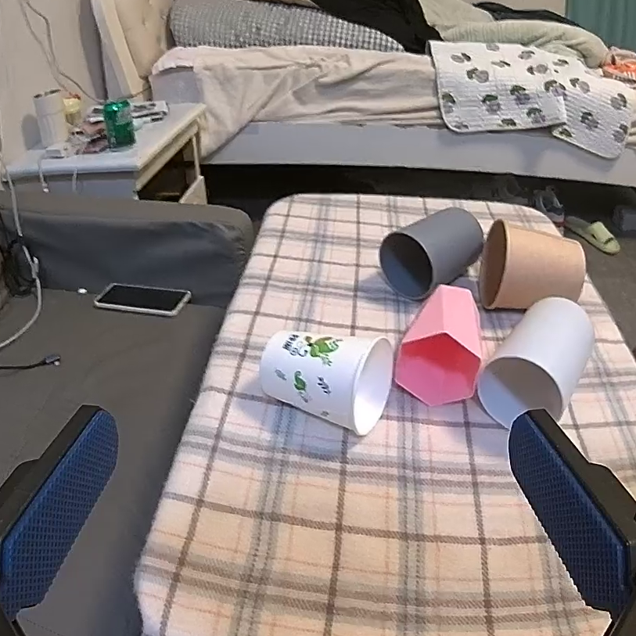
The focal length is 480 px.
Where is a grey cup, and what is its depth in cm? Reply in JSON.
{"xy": [444, 260], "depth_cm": 44.7}
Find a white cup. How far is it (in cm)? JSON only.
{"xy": [331, 376], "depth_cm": 31.3}
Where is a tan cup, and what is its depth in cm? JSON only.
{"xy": [526, 267], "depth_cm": 40.6}
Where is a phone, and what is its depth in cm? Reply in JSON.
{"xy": [123, 295], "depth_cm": 80.4}
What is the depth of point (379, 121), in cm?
137.4
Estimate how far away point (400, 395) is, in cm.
37.0
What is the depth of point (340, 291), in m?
0.490
